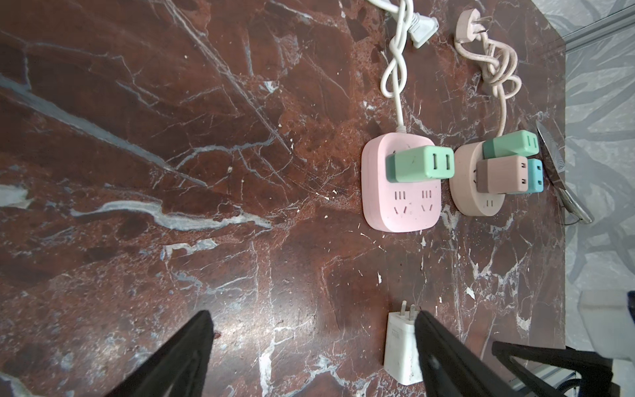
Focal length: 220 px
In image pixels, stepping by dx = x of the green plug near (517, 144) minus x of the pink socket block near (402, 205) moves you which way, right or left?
Right
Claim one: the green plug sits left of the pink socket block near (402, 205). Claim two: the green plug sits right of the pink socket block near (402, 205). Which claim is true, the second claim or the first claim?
The second claim
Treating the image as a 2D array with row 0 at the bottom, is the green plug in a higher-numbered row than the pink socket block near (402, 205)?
Yes
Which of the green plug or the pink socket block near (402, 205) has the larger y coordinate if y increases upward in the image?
The green plug
